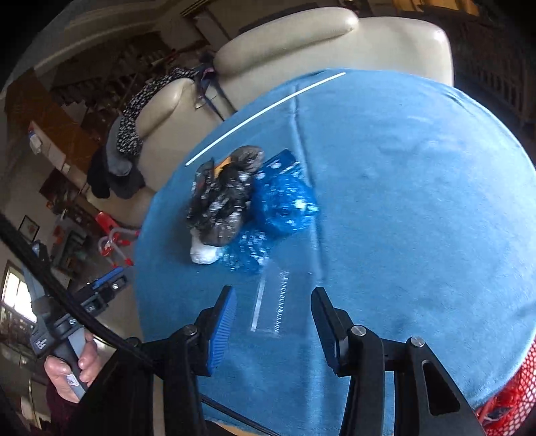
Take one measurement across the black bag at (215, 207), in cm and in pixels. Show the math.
Physical size ≈ 11.3 cm
Opposite edges: (204, 244), (234, 150)
Apparent size = √((234 − 204)² + (244 − 150)²) = 99 px
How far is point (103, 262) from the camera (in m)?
1.66
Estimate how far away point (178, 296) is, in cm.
28.1
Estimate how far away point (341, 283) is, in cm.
19.0
